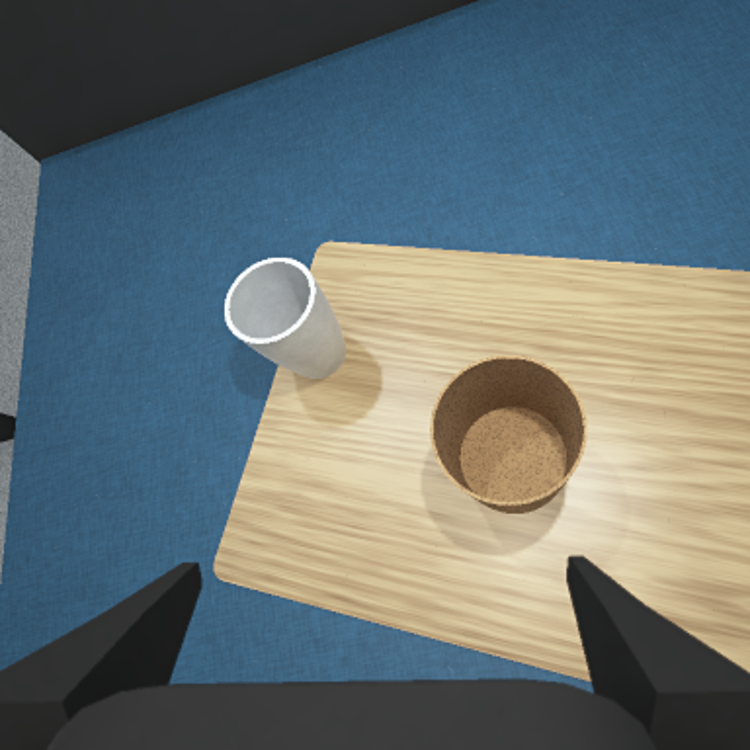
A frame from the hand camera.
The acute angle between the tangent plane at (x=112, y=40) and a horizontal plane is 90°.
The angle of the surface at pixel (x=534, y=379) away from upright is 4°.
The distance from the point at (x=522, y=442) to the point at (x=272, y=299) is 22.1 centimetres.
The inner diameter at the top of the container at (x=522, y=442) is 8.7 centimetres.
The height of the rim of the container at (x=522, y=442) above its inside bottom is 8.2 centimetres.
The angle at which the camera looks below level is 63°.
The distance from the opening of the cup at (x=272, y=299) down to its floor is 8.9 centimetres.
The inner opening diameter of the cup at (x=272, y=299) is 6.1 centimetres.
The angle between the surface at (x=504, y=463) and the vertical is 90°.
